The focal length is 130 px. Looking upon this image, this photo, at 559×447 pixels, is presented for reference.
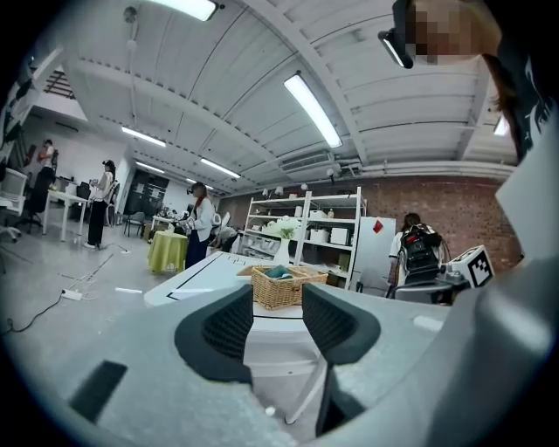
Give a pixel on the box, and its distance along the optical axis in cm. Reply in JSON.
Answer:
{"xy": [284, 288], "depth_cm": 36.5}

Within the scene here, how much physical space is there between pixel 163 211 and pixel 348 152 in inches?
247.02

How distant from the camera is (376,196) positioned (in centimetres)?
231.3

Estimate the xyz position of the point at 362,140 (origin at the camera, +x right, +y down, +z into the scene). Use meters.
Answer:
(1.490, -1.445, 1.931)

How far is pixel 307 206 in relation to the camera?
8.402ft

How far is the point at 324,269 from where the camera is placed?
2.02 metres

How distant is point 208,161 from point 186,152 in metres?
1.08

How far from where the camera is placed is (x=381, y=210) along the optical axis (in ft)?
7.21

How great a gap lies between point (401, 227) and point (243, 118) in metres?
3.53

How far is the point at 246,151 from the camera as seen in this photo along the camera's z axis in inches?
123.88

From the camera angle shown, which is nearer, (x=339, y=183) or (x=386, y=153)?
(x=386, y=153)

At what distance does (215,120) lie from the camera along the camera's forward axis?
2031 millimetres

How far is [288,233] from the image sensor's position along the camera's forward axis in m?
0.82

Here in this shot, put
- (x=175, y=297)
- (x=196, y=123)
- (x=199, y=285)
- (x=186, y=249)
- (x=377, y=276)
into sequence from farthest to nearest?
(x=196, y=123), (x=186, y=249), (x=377, y=276), (x=199, y=285), (x=175, y=297)

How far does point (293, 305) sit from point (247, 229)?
11.590 feet

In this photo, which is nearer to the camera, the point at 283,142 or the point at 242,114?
the point at 242,114

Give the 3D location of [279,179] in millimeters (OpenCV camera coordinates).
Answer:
(24, -1386, 4358)

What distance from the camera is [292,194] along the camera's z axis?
308.5cm
